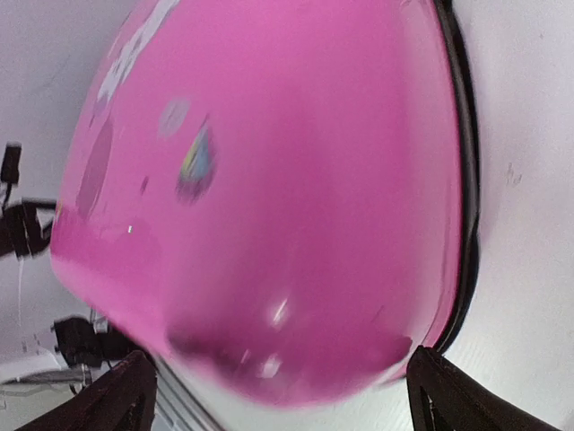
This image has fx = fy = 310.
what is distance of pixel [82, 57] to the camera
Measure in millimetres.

444 mm

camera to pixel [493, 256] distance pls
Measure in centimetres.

22.2 cm

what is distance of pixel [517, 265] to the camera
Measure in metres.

0.207 m

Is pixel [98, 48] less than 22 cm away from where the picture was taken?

no

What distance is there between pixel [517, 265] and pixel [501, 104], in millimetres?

153 mm

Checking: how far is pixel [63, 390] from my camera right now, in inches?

23.4 in

